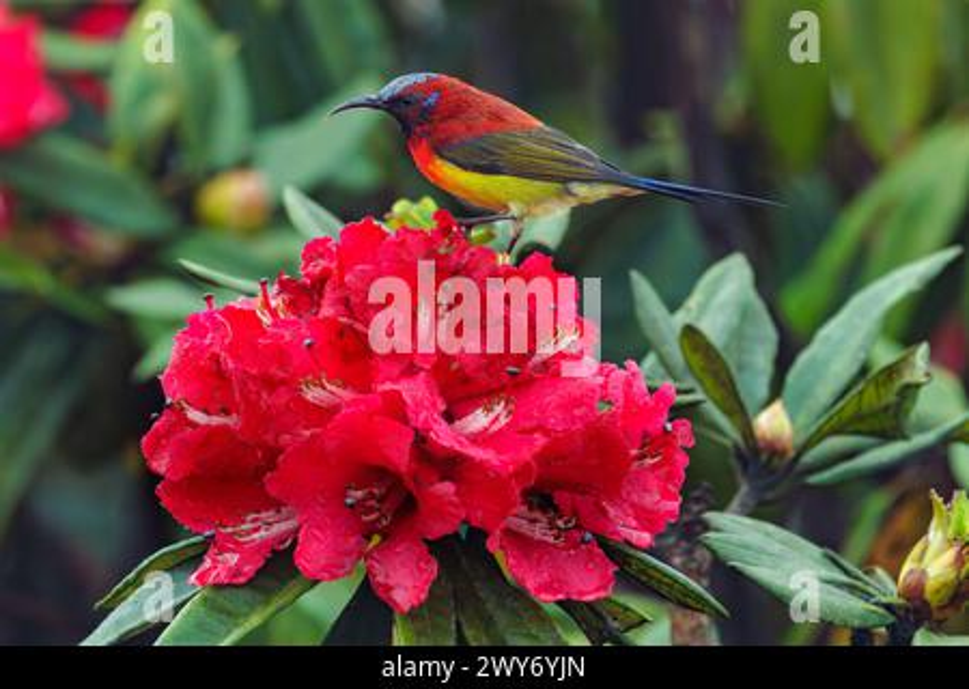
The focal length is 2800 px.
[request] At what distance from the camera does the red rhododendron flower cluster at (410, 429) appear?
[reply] around 0.683 m
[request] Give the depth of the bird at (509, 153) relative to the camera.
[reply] around 0.755 m
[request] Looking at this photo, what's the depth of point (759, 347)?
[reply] around 0.858 m
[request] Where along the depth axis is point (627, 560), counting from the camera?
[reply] around 0.720 m
